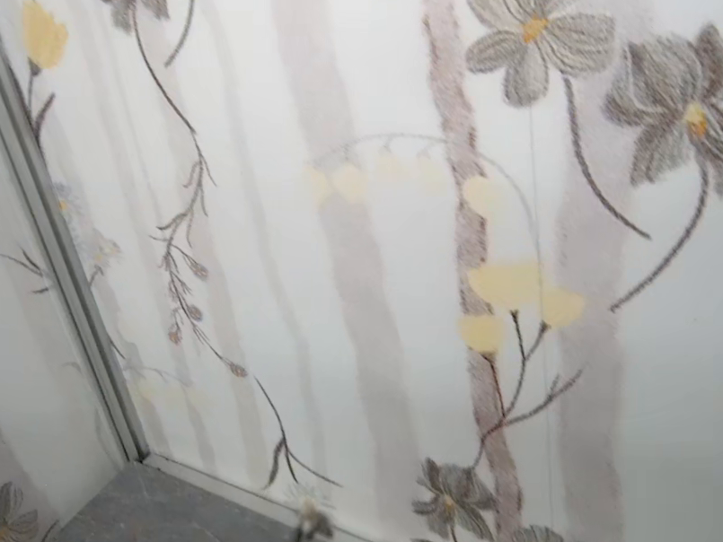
front-most of pixel column 16, row 392, pixel column 443, row 310	Pixel column 443, row 310.
spatial distance pixel column 404, row 63 to pixel column 16, row 392	63.2 cm.
pixel column 387, row 138 vs pixel column 585, row 131 nearer	Pixel column 585, row 131.
Euclidean distance pixel column 387, row 138 to pixel column 293, row 240	14.8 cm.
range pixel column 585, row 131 to pixel column 74, row 56	50.8 cm.
